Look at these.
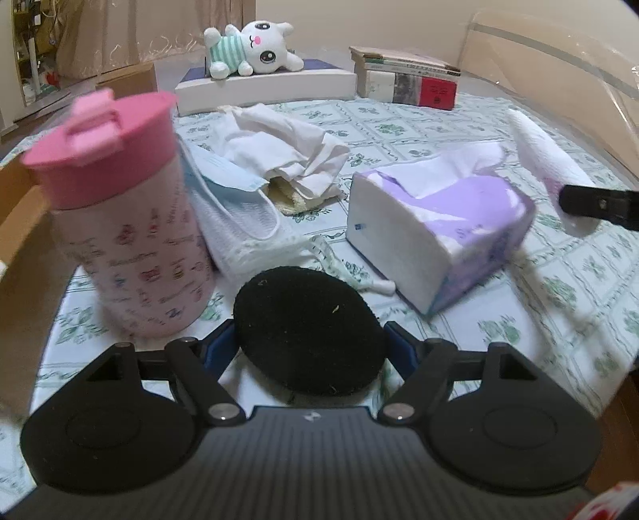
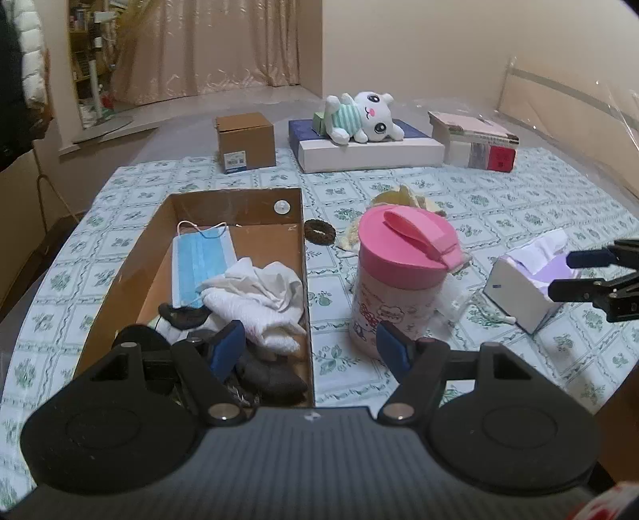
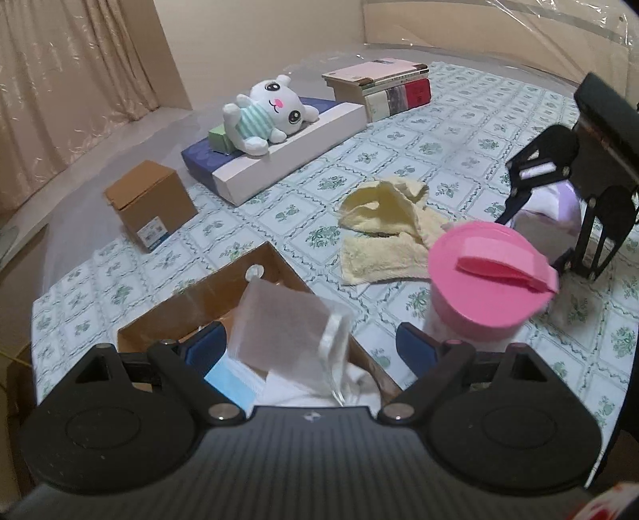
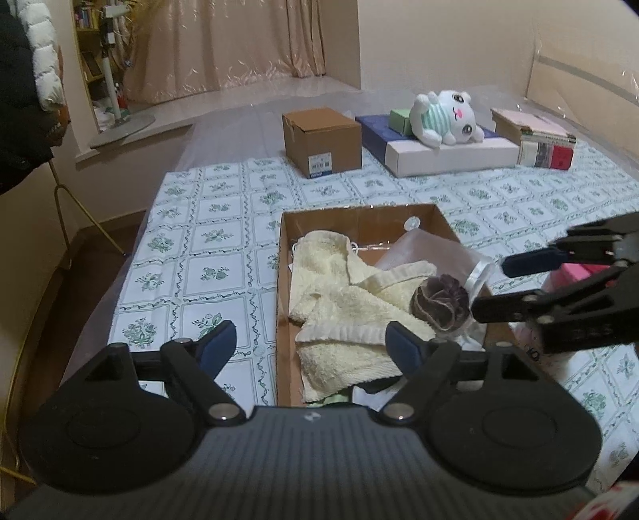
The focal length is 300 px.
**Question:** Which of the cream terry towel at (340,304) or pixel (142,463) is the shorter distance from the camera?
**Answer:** pixel (142,463)

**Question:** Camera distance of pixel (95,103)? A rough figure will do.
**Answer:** 1211 mm

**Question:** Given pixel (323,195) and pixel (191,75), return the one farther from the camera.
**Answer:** pixel (191,75)

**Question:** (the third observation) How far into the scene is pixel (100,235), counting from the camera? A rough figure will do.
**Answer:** 564 mm

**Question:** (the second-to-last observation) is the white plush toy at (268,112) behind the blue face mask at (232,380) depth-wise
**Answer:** yes

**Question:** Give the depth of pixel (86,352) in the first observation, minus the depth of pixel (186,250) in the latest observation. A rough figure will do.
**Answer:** -275 mm

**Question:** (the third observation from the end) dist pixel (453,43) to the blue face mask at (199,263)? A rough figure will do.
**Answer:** 1761 mm

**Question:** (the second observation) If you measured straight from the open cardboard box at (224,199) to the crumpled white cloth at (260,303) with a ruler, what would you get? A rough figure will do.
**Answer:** 230 mm

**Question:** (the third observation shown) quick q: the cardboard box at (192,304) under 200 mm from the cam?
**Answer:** no

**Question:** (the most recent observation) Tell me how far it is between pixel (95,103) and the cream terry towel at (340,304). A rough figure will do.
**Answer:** 1818 mm

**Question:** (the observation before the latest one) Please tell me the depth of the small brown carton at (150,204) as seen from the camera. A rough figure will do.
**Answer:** 454 mm

